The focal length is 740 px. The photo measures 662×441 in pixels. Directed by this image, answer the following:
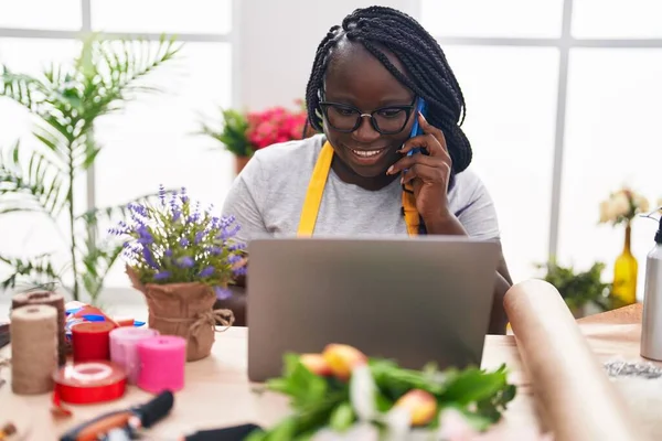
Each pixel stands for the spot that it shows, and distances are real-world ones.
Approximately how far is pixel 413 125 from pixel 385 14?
0.84 ft

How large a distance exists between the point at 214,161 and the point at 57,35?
2.99ft

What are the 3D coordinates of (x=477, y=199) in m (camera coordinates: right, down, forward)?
(0.33, -0.05, 1.67)

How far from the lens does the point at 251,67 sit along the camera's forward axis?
3.23m

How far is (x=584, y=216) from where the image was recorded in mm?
3426

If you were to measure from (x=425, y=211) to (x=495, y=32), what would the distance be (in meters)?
2.08

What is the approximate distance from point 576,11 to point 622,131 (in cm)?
58

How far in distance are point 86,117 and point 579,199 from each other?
7.20 feet

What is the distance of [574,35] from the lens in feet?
10.9

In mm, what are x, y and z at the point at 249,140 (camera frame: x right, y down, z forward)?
(-323, -319, 2928)

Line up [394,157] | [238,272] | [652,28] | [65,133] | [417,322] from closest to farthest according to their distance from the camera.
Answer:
[417,322] → [238,272] → [394,157] → [65,133] → [652,28]

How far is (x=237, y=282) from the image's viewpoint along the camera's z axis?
1.48m

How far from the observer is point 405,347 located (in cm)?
92

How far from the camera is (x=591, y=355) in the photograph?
2.81 ft

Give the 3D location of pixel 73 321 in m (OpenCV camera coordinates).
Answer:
(-0.39, 0.15, 1.11)

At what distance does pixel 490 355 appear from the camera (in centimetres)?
111

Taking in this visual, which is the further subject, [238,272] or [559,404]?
[238,272]

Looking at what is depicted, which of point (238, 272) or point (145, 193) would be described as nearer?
point (238, 272)

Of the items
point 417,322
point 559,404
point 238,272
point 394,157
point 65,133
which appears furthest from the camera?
point 65,133

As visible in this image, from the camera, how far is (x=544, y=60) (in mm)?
3369

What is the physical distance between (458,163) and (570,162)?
1.93 m

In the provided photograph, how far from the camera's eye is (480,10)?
335cm

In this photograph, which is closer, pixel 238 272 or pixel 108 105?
pixel 238 272
